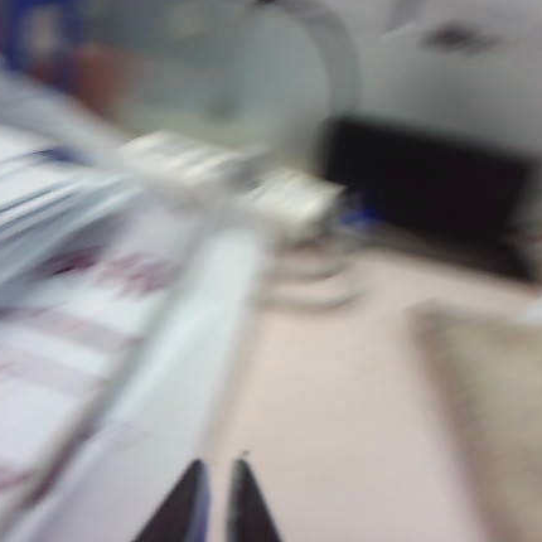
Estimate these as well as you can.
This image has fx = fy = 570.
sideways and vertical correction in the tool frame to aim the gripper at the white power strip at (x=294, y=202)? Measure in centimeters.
Move 2.2 cm right and 12.6 cm down.
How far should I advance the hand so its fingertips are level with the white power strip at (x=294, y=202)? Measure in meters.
0.373 m from the fingertips.
